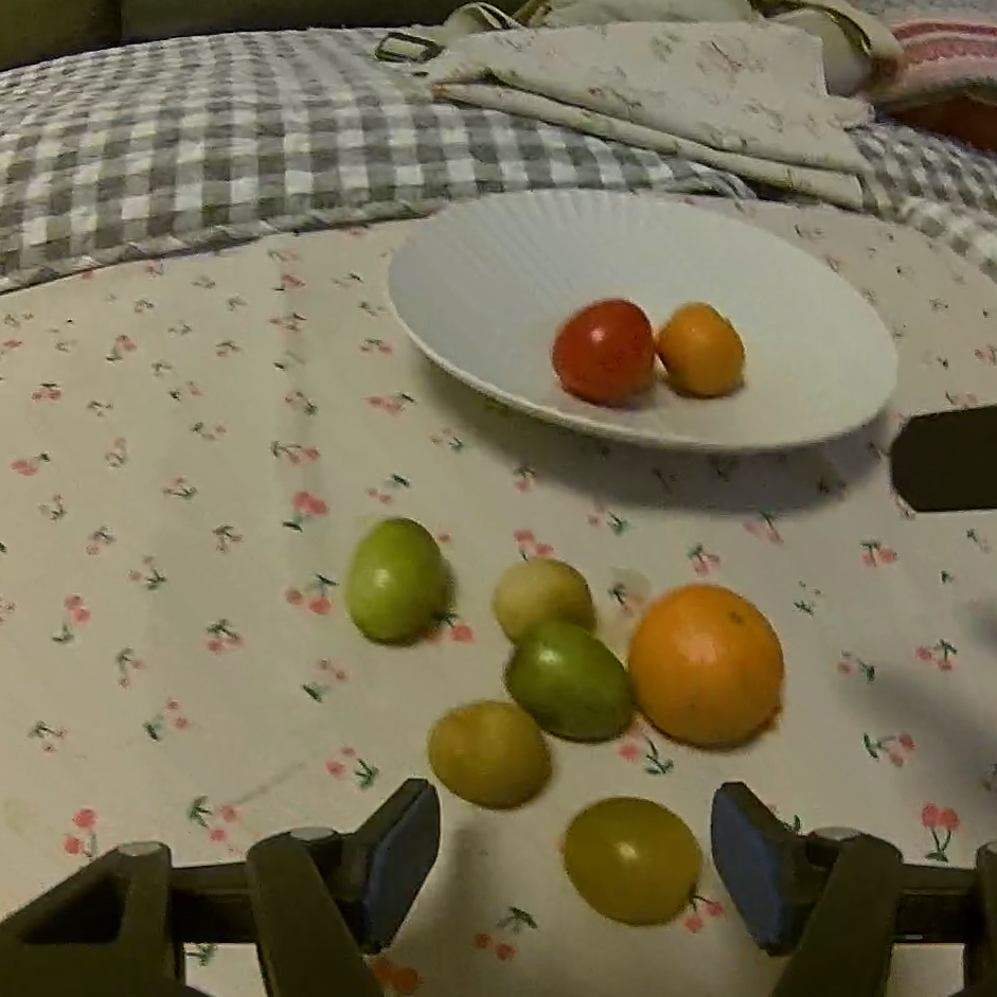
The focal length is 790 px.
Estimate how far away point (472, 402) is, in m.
0.298
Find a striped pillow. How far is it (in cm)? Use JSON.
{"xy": [968, 21], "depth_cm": 50.2}
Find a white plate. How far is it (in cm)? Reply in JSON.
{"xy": [492, 274], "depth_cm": 32.8}
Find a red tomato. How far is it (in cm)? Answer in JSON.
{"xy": [603, 351], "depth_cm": 26.4}
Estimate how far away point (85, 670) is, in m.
0.202
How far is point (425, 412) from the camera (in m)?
0.292
